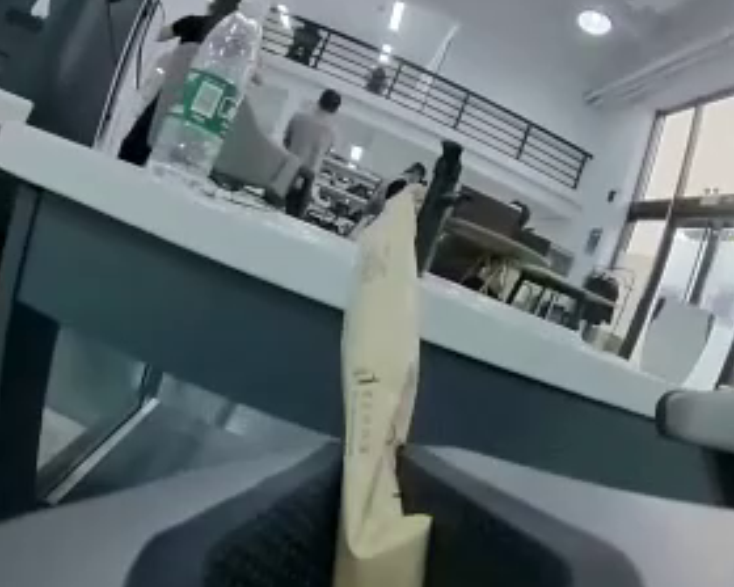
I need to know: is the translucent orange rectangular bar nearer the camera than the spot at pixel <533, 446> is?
Not in frame.
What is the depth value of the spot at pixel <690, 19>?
369.5 cm.
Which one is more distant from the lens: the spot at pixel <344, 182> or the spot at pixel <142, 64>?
The spot at pixel <344, 182>.
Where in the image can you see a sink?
Not in frame.
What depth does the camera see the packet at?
11.3 cm.
